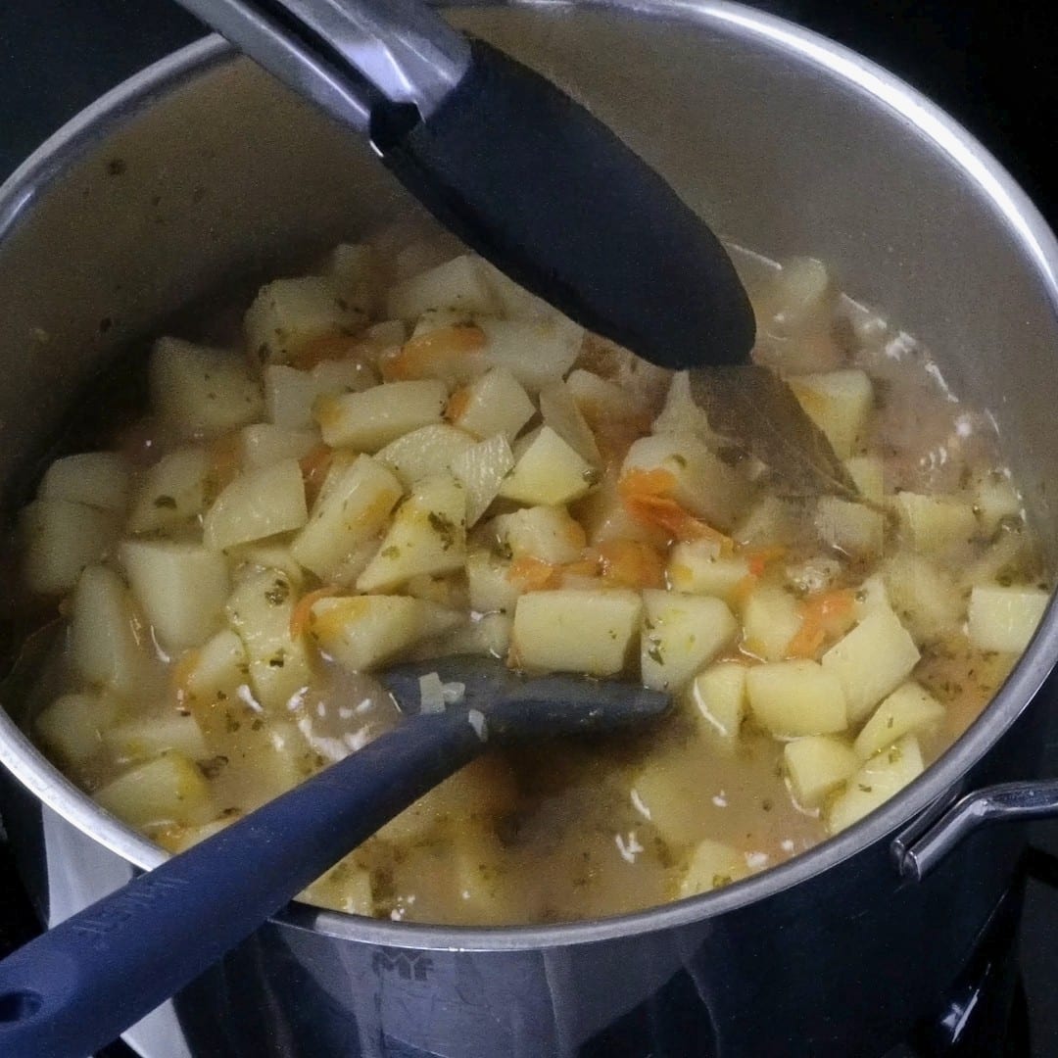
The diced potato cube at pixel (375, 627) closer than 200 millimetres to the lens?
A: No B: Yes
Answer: A
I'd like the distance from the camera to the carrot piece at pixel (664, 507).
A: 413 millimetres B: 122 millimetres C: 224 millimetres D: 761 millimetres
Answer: A
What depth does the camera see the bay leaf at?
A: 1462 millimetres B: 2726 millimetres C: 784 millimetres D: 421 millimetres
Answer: D
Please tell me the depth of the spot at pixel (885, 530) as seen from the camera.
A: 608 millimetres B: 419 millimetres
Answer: B
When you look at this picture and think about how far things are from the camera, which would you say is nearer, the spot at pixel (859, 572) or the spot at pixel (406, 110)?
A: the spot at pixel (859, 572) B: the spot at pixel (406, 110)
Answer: B
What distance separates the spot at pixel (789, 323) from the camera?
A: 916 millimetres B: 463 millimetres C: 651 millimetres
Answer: B
